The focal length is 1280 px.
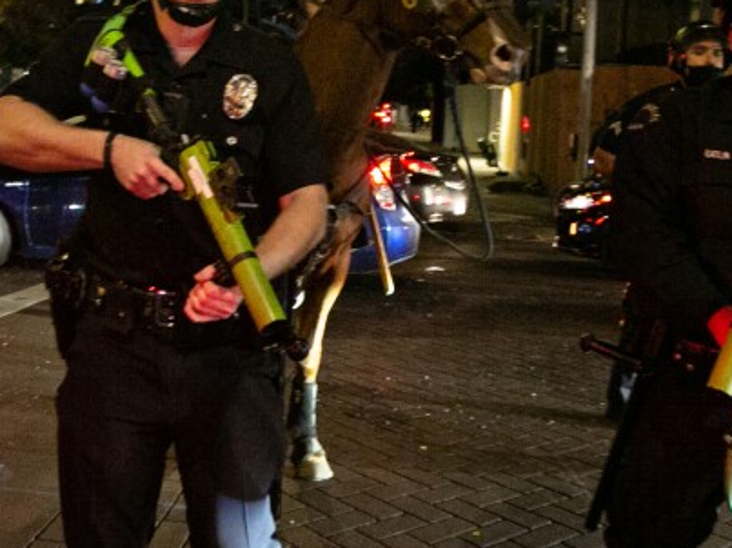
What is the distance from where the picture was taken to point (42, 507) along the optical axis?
5641 mm

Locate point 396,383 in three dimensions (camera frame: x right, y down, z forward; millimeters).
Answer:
(209, 708, 8287)

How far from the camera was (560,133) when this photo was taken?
2788 centimetres

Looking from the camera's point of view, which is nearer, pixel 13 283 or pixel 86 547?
pixel 86 547

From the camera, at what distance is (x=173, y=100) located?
3.13 meters

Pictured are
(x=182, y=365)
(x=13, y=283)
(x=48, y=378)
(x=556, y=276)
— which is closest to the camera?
(x=182, y=365)

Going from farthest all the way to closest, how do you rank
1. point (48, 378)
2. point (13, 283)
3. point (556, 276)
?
1. point (556, 276)
2. point (13, 283)
3. point (48, 378)

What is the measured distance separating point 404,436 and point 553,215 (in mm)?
16554

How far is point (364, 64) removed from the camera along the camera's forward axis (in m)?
5.45

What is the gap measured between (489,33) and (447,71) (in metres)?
0.79

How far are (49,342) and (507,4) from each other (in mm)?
4910

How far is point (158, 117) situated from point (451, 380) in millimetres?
5592

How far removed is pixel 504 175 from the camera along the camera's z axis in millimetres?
35215

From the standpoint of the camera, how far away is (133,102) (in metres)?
3.15

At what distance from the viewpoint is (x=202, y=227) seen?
3.16m

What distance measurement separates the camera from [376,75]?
546cm

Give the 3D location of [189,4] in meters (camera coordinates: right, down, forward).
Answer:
(-0.42, -0.66, 3.20)

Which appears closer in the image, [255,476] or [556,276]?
[255,476]

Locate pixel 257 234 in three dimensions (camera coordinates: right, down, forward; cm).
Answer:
(-28, -10, 344)

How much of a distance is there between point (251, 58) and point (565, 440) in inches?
165

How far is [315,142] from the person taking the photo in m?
3.34

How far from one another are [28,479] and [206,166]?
11.3ft
